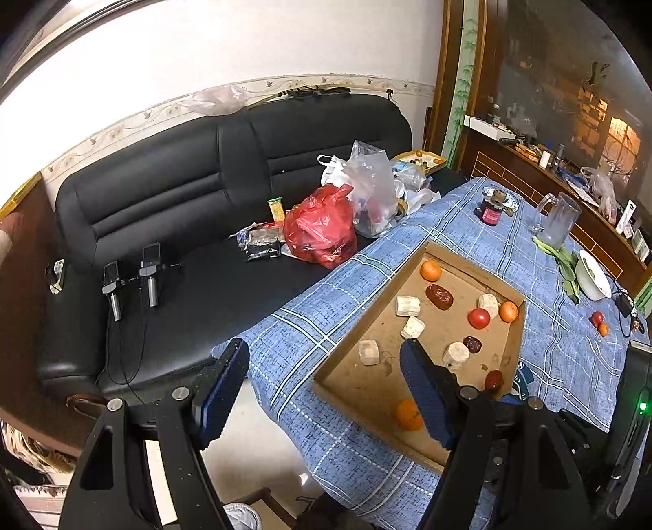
Quick one: is the red plastic bag @ (318, 228) under 4 inches wide?
No.
Depth estimate for the red plastic bag @ (318, 228), please. Roughly is fine.
Its depth is about 30 inches.
How far into the scene is the box @ (367, 394), counting from the camera? Roughly is fine.
Estimated at 10 inches.
